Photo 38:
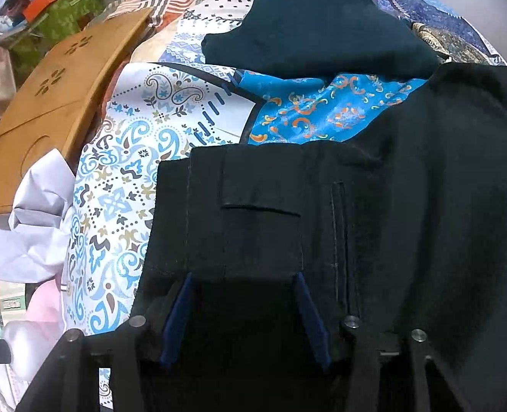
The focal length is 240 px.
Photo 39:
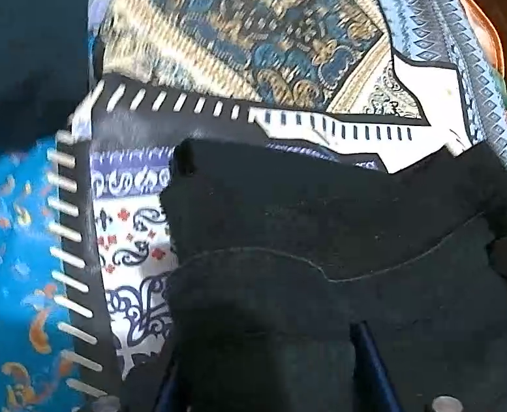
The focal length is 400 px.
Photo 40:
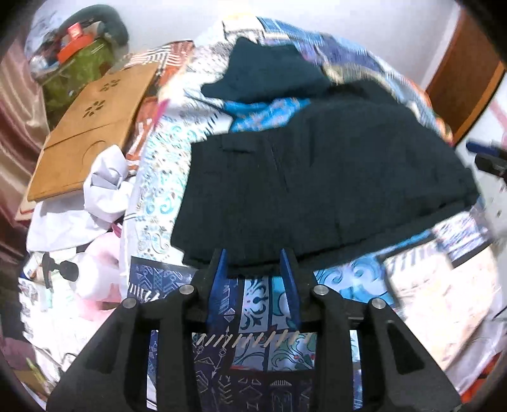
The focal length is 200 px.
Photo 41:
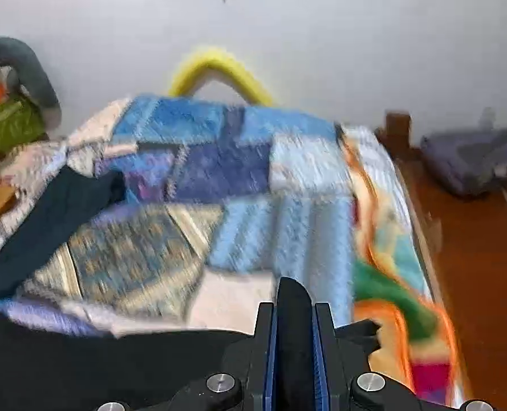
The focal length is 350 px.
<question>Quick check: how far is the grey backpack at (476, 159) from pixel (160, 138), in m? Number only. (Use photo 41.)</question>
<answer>1.167</answer>
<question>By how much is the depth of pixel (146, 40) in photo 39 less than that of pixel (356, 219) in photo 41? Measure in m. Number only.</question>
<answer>0.243</answer>
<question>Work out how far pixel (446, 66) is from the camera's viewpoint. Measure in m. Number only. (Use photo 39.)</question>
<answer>0.343</answer>
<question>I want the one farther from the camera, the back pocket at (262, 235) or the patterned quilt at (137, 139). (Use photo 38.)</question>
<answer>patterned quilt</answer>
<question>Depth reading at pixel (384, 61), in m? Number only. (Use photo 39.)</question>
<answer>0.296</answer>
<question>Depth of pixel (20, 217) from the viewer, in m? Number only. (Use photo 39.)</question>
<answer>0.136</answer>
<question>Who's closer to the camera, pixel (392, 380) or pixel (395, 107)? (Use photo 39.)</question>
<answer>pixel (392, 380)</answer>
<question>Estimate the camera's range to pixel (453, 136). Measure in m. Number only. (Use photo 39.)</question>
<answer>0.295</answer>
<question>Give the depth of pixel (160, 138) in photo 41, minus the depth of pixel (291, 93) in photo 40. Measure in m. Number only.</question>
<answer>0.400</answer>
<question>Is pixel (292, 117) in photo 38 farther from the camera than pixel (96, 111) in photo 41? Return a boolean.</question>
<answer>false</answer>
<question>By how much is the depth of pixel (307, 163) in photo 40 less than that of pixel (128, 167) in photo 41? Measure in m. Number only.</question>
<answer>0.478</answer>
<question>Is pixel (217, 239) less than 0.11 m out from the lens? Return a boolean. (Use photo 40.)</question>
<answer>false</answer>
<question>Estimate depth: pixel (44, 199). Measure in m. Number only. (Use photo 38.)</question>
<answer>0.174</answer>
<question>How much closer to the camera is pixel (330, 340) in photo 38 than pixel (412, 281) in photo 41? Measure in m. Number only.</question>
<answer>0.316</answer>
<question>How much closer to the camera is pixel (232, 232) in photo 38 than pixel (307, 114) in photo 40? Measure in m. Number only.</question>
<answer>0.106</answer>
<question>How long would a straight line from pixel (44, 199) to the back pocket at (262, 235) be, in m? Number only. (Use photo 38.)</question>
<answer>0.231</answer>
